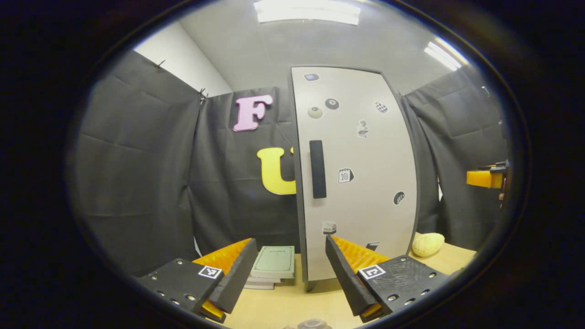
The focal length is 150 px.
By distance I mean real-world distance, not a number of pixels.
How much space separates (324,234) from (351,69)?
2.161ft

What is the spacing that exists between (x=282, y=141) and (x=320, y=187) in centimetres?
63.9

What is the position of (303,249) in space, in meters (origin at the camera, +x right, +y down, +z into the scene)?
(0.032, 0.252, 0.332)

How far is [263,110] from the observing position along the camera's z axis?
0.981 metres

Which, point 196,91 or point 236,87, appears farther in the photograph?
point 236,87

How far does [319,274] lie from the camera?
310 mm

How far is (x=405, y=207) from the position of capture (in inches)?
12.61

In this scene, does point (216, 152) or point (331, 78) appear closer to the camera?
point (331, 78)

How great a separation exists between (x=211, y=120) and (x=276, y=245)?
1116 millimetres

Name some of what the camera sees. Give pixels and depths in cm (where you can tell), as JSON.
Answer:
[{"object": "counter", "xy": [283, 306]}, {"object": "cabinet door", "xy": [361, 183], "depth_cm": 34.4}]

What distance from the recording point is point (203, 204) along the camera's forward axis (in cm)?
81.9

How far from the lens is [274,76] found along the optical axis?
211.8 cm

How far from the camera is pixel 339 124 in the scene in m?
0.371

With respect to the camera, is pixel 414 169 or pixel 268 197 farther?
pixel 268 197

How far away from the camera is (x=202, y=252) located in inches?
29.58

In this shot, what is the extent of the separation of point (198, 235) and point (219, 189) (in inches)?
17.22

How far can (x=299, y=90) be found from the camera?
40.5 cm

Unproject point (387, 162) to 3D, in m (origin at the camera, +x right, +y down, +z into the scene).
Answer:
(0.266, -0.011, 0.345)
